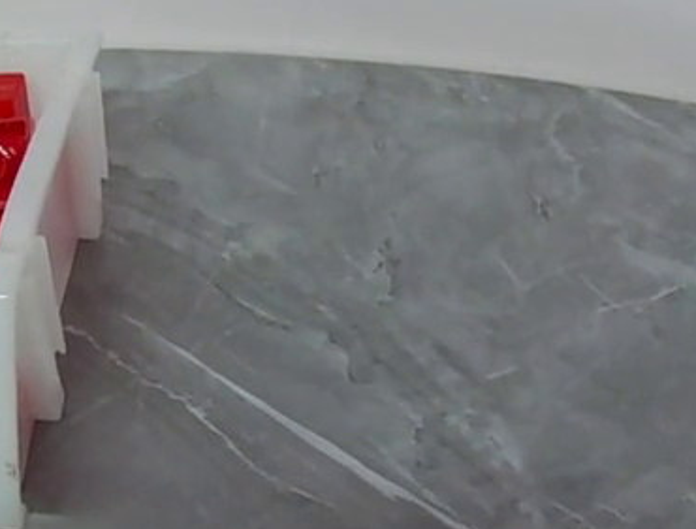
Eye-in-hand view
| farther from viewpoint the surface at [125, 273] vs the surface at [362, 432] | the surface at [125, 273] |
| camera depth of the surface at [401, 379] | 28.1 cm |
| the surface at [64, 315] distance from the surface at [125, 273] | 3.1 cm |
| camera depth of the surface at [83, 471] | 23.9 cm |
| measured depth of the surface at [64, 315] | 28.5 cm |
